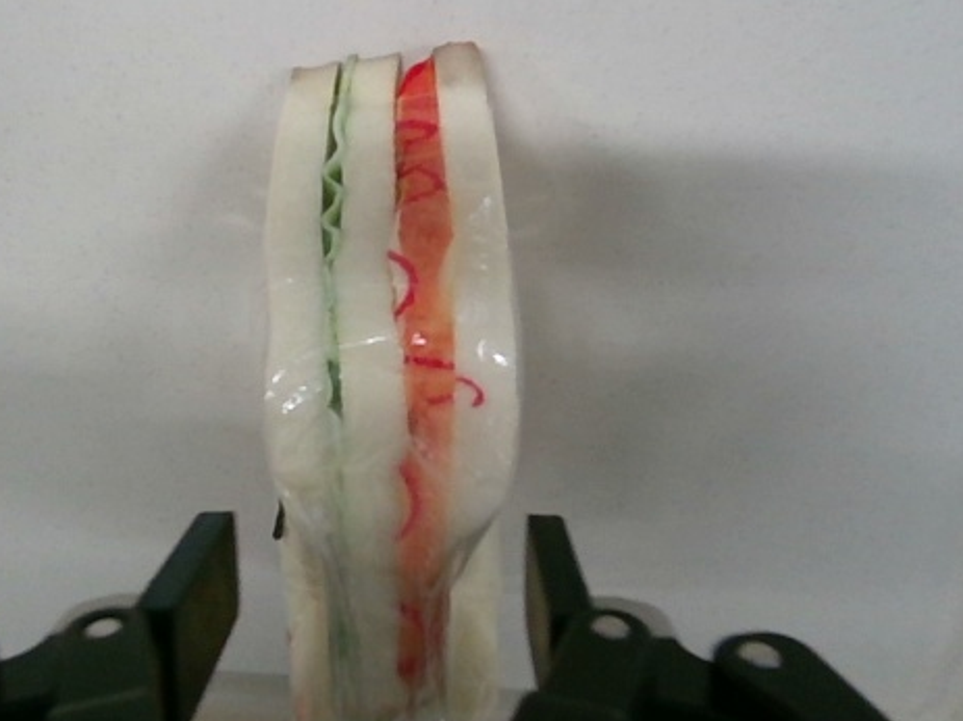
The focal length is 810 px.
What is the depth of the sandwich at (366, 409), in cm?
14.1
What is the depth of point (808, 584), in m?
0.245
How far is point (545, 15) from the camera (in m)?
0.192
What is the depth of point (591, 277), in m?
0.213
